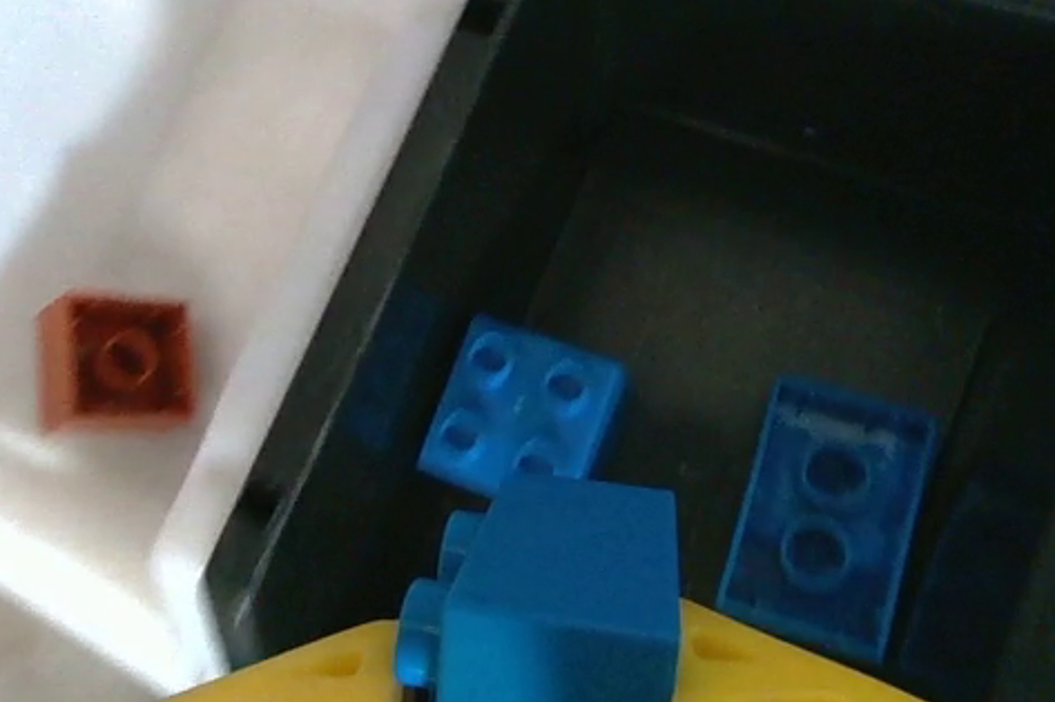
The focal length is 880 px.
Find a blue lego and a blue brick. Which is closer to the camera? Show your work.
Blue lego: pixel (844, 455), depth ~ 17.2 cm
Blue brick: pixel (552, 631), depth ~ 7.0 cm
Comparison: 7.0 < 17.2
Answer: blue brick
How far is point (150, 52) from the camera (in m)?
0.239
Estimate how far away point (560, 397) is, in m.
0.170
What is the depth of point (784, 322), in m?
0.201
